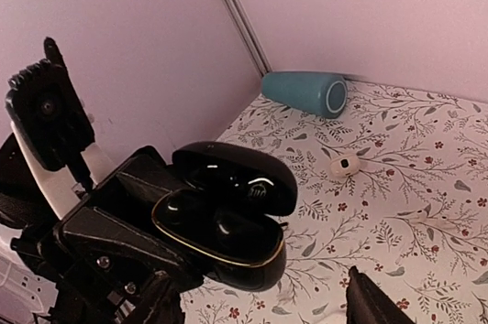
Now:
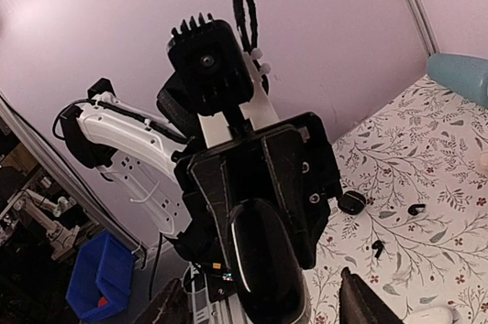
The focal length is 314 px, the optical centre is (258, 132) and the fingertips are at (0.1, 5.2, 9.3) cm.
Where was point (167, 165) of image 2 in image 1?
[8, 253]
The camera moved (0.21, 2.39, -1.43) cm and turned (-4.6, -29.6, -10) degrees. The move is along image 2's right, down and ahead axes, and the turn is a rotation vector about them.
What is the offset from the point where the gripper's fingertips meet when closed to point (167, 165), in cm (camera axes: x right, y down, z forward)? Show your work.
Match in image 1: (8, 253)
Lens distortion: too large to triangulate
Depth by eye: about 33.9 cm
Right of the camera: about -10.2 cm
Down from the camera: about 3.7 cm
Offset = (right, down, depth) - fingertips = (-10.2, 3.7, 33.9) - (0.1, 5.2, 9.3) = (-10.3, -1.5, 24.6) cm
Between the fingers? no
